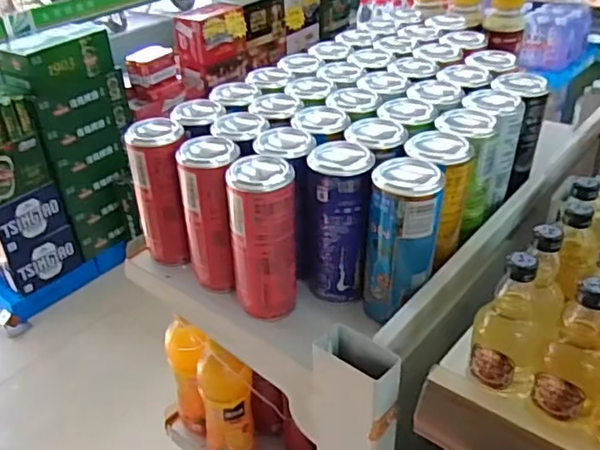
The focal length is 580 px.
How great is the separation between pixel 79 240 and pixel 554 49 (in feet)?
6.105

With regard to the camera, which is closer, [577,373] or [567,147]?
[577,373]

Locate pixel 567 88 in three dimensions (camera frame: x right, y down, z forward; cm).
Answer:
(89.5, -45.8, 206.5)

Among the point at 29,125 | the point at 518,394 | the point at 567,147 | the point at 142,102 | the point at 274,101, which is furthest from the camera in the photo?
the point at 142,102

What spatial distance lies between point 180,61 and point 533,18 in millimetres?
1467

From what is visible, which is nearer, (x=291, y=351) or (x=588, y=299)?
(x=588, y=299)

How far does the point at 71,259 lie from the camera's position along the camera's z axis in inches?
91.96

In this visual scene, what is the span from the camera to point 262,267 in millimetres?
512

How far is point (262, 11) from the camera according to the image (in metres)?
2.801

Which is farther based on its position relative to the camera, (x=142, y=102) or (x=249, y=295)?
(x=142, y=102)

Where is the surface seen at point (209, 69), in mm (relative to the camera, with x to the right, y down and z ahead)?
(-427, -726, 2713)

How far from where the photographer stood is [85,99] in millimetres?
2217

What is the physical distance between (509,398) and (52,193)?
218.1 centimetres

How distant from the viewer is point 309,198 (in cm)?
51.6

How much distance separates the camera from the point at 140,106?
2515mm

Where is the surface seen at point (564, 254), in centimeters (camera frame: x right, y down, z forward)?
(18.5, 2.1, 42.8)

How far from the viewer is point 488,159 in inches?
22.13

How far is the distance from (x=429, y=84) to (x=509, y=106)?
86 millimetres

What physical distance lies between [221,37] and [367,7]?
65.8 centimetres

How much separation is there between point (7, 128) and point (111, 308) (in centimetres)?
78.1

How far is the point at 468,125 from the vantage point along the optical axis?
21.19 inches

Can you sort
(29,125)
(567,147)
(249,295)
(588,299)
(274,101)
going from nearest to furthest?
(588,299) < (249,295) < (274,101) < (567,147) < (29,125)

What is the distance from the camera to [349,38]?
2.539ft
